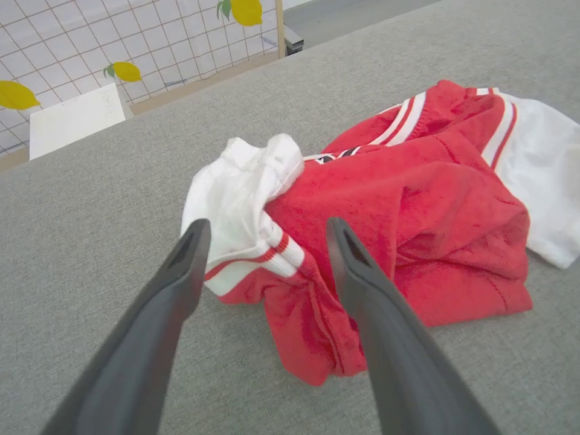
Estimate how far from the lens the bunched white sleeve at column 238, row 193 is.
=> 13.5cm
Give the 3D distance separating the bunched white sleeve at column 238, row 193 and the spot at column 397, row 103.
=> 21.0cm
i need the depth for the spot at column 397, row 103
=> 27.8cm
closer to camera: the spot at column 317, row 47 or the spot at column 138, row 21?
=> The spot at column 317, row 47
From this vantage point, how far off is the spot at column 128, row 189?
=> 23.8cm
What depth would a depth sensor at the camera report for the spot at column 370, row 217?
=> 13.3cm
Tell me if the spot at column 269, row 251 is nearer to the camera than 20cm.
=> Yes
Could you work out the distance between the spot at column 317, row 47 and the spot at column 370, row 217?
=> 29.9cm
